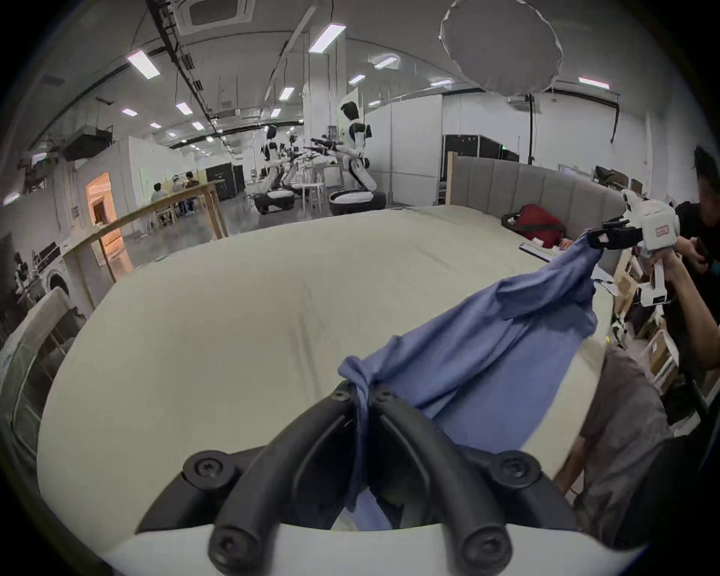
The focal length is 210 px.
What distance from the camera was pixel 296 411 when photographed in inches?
8.55

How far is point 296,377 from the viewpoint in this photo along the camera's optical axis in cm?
25.9

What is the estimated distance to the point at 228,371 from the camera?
0.853 feet

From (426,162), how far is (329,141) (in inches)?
56.60

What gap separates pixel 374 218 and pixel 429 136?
2403 mm

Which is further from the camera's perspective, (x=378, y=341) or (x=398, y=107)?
(x=398, y=107)

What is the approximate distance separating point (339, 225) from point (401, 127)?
2.923 meters

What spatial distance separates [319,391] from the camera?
0.243m

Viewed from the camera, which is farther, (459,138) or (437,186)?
(459,138)

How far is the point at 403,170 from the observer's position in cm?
299.6

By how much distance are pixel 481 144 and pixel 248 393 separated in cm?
477.5

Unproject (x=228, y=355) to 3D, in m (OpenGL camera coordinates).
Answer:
(-0.209, -0.106, -0.287)

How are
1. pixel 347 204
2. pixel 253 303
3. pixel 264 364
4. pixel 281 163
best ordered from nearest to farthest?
pixel 264 364 → pixel 253 303 → pixel 347 204 → pixel 281 163

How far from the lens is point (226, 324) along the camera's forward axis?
0.348 m

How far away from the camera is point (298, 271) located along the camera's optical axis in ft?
1.709

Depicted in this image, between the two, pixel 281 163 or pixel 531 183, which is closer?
pixel 531 183

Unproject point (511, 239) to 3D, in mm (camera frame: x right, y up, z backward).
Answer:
(651, 214, -755)

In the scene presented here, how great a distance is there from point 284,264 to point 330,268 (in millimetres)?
138

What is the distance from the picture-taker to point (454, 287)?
44.3cm

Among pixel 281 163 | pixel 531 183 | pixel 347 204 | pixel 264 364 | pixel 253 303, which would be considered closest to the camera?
pixel 264 364

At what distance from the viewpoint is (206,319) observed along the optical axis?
0.362m

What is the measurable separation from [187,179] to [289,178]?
3176mm

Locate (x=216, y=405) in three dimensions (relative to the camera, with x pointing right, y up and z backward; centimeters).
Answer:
(-18.8, -15.4, -21.0)
